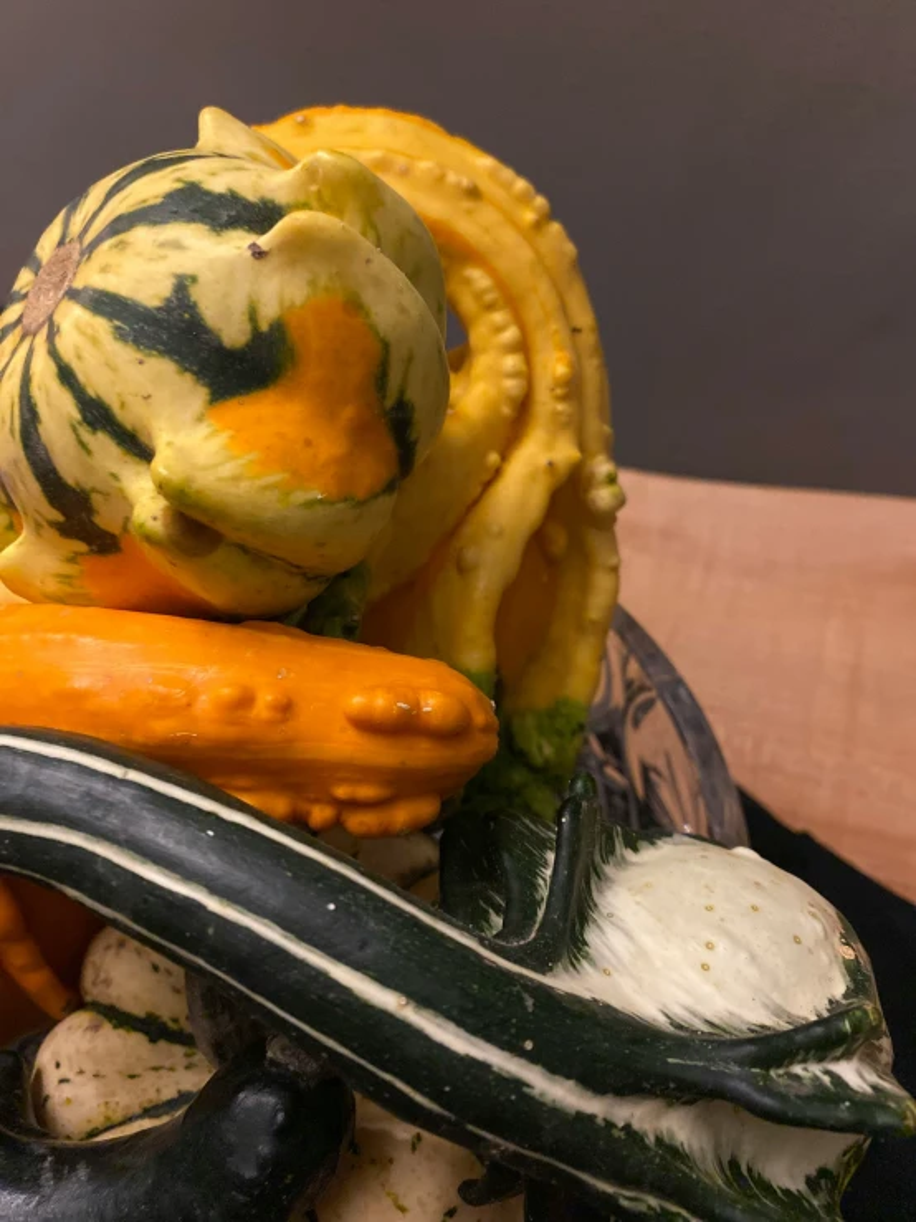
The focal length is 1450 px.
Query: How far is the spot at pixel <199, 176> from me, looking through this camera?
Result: Around 10.6 inches
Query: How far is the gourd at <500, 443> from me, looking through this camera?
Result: Around 13.2 inches
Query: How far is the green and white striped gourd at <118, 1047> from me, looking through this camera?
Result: Around 11.9 inches
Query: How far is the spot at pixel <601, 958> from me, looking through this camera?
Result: Around 10.5 inches
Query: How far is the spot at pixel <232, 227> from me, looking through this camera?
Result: Around 10.3 inches
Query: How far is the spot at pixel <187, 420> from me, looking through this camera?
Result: Around 10.2 inches
